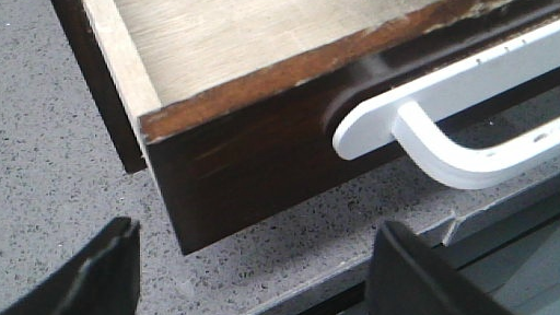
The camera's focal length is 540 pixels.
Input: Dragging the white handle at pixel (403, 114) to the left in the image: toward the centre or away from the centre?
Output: toward the centre
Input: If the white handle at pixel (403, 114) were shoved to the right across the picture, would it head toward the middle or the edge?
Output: the edge
